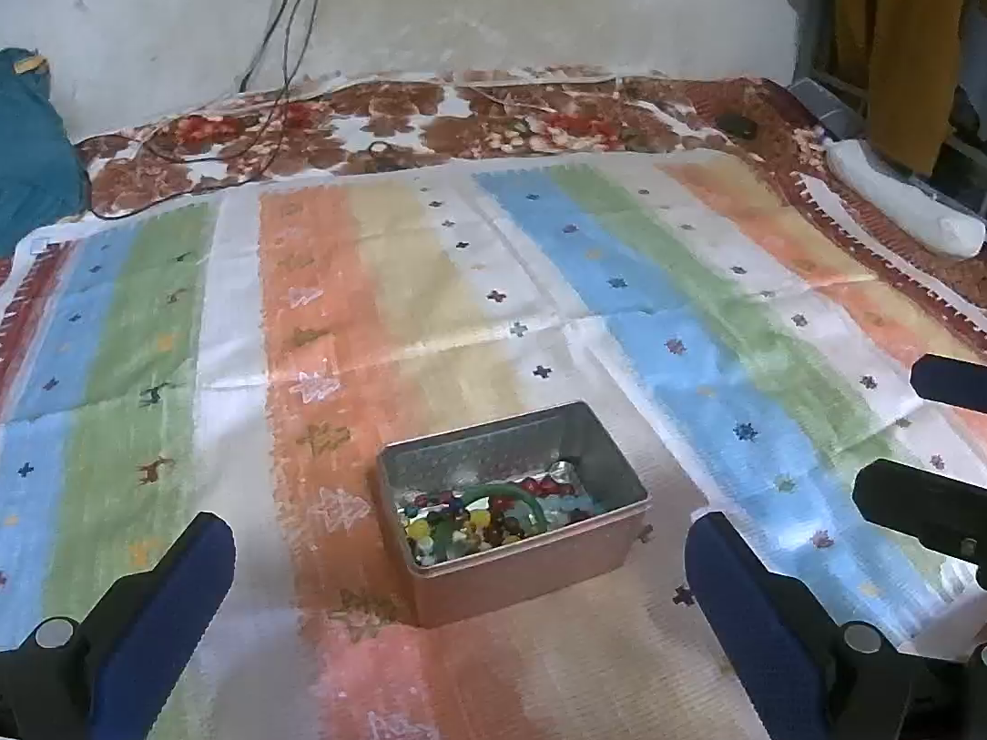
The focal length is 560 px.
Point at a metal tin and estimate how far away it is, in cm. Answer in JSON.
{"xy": [476, 583], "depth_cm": 28.4}
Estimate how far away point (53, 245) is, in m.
0.664
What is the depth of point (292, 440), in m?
0.413
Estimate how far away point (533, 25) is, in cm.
100.5
